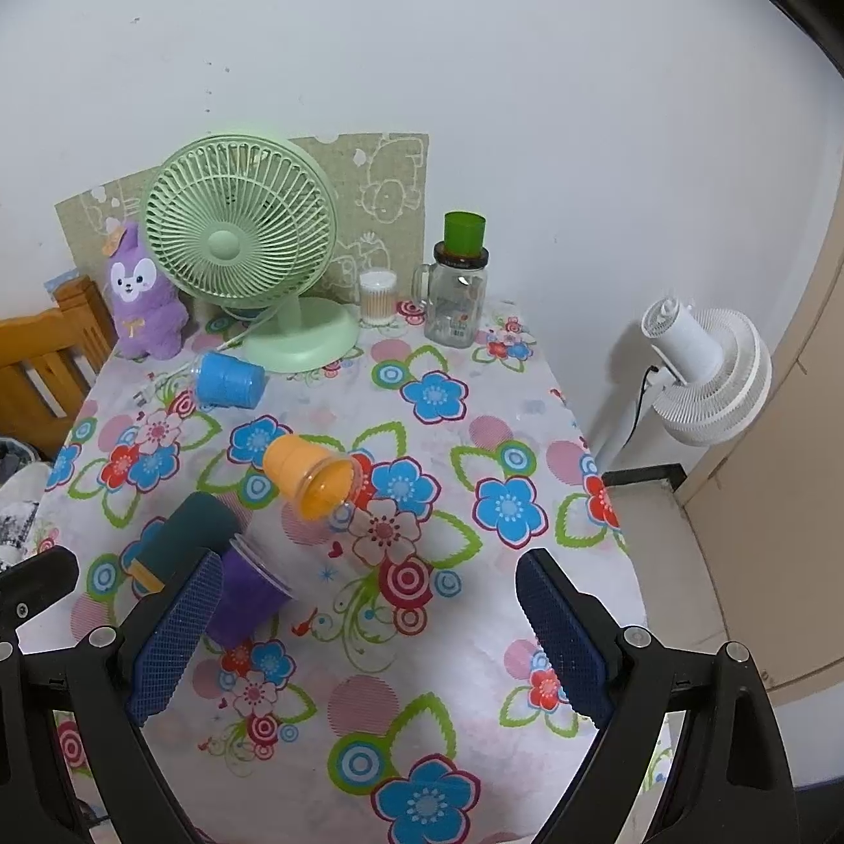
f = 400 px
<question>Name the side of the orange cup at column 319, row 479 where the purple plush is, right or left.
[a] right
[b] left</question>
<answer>[b]</answer>
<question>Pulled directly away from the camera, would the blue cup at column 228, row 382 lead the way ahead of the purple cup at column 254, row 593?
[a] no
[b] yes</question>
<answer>[b]</answer>
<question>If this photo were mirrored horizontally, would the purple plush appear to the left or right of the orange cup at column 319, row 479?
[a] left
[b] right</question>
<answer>[b]</answer>
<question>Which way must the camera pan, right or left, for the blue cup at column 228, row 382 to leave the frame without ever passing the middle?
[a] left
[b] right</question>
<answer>[b]</answer>
